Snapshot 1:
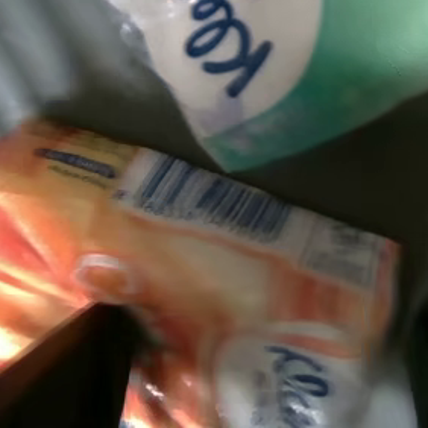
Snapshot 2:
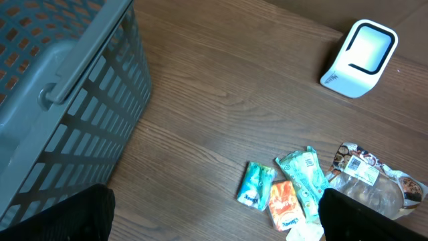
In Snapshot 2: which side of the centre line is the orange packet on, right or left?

right

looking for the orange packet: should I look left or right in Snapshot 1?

left

